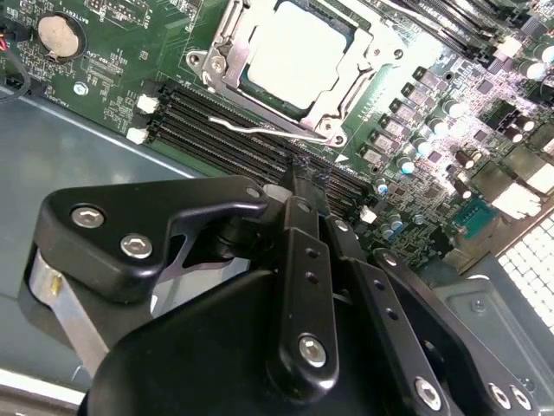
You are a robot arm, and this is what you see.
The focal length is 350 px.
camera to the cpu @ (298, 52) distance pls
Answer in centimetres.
I'd estimate 17.5 centimetres.
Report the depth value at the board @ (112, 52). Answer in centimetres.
Around 18.5 centimetres.
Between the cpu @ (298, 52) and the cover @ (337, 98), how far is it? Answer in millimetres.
Best guess: 33 millimetres.
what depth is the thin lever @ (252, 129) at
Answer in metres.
0.204 metres from the camera.
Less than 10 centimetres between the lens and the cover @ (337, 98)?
No.
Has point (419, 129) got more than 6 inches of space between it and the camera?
Yes.
